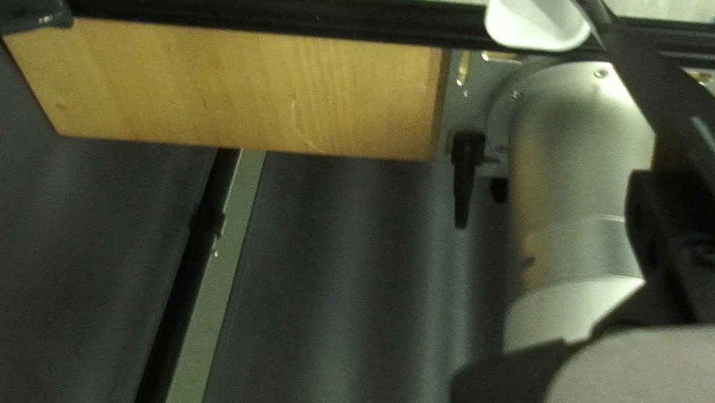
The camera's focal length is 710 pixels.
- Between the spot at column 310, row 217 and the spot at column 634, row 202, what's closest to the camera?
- The spot at column 634, row 202
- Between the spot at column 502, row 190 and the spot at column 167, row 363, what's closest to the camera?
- The spot at column 502, row 190
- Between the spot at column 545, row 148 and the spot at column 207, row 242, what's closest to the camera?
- The spot at column 545, row 148
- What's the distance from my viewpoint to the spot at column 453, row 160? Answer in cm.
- Approximately 51.8 centimeters
